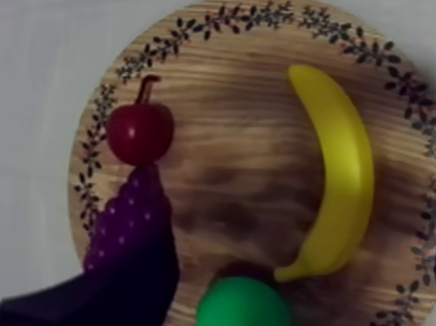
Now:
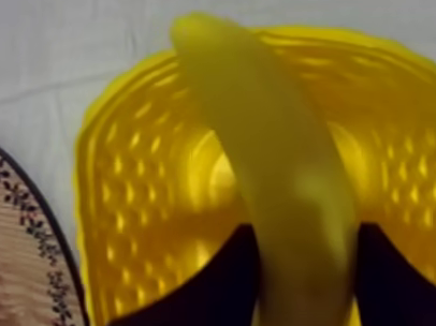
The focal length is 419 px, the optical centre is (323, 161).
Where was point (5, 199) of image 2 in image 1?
[387, 87]
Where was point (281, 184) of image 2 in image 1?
out of view
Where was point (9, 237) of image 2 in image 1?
[381, 129]
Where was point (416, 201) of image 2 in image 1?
out of view
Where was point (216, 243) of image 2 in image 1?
out of view
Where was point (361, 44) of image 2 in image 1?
out of view
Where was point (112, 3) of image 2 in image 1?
out of view
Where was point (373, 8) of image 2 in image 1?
out of view
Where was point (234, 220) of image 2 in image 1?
out of view
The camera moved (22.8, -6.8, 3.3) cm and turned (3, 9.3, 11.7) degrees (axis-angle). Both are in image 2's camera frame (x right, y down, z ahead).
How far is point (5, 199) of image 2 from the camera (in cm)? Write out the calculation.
Same point in image 1: (387, 87)
Lens distortion: too large to triangulate
Depth by eye ≈ 24.8 cm
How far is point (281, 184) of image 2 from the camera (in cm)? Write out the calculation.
Same point in image 1: out of view, so can't triangulate
Depth by eye ≈ 12.7 cm
